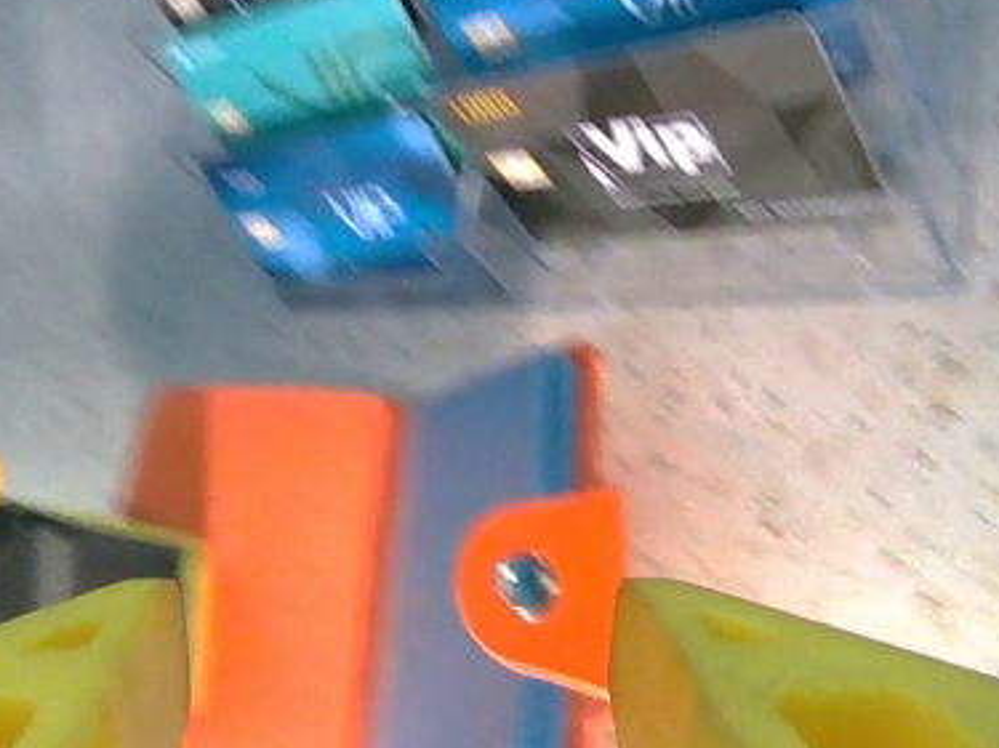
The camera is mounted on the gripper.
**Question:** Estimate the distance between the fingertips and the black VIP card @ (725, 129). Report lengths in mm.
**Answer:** 141 mm

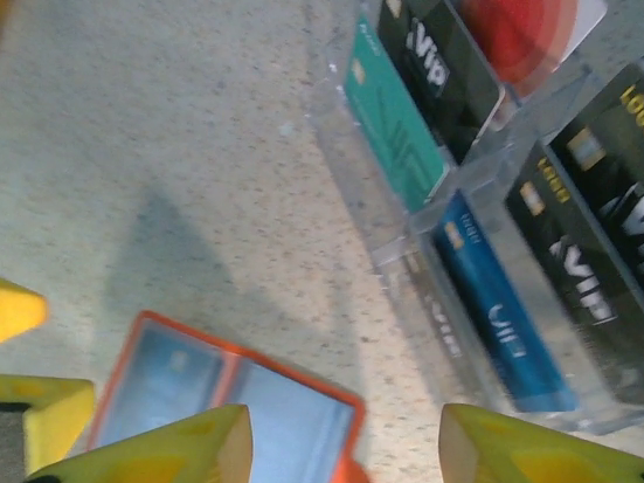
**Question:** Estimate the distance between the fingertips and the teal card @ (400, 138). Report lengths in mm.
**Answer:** 144 mm

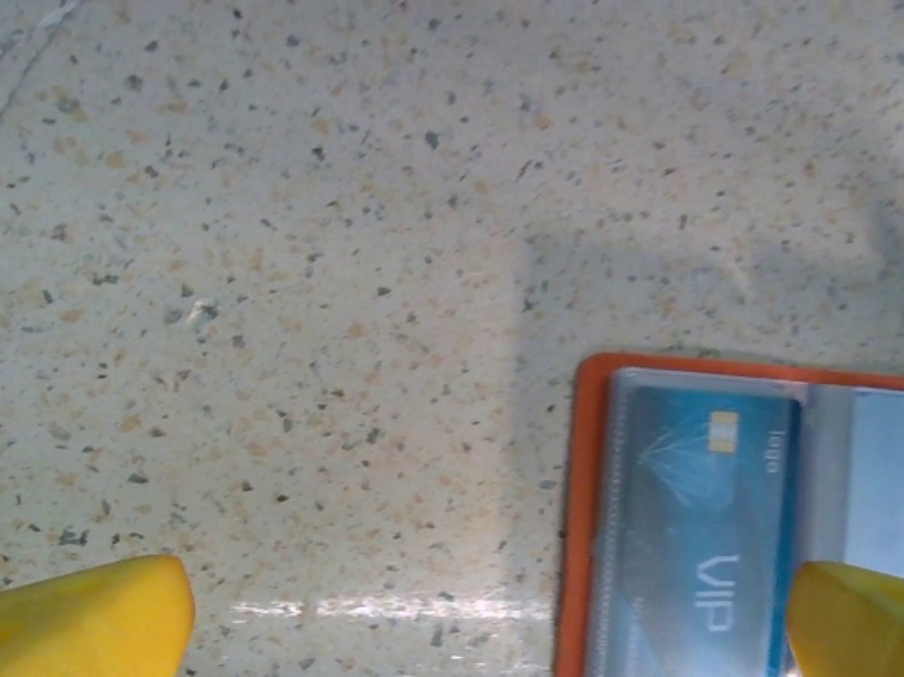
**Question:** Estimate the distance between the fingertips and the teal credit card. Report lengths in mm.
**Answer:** 86 mm

